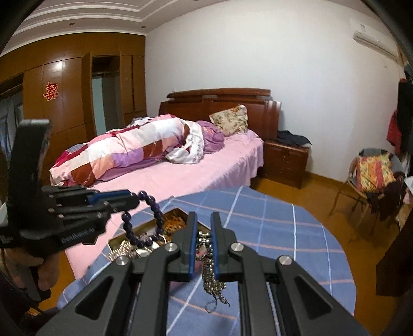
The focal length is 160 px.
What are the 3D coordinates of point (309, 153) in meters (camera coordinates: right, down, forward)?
(1.400, -0.302, 1.689)

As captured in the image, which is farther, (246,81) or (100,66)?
(100,66)

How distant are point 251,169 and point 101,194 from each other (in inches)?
54.56

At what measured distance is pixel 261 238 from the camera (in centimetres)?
33.5

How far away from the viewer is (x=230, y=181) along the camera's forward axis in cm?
110.6

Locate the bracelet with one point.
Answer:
(144, 222)

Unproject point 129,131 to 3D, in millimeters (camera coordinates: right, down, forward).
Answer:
(-522, -330, 1034)

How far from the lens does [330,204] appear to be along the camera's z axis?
1269mm

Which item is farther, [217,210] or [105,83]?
[105,83]

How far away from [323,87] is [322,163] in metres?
0.98

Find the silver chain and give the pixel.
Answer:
[210,271]

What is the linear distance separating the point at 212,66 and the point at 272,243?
2452mm

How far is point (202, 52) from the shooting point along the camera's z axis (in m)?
1.93

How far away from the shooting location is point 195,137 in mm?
1259

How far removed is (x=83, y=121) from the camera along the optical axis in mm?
2138

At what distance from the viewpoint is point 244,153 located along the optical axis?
1.34 metres

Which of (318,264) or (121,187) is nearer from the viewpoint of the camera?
(318,264)

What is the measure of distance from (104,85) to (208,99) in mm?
2557

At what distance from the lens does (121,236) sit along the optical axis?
11.40 inches
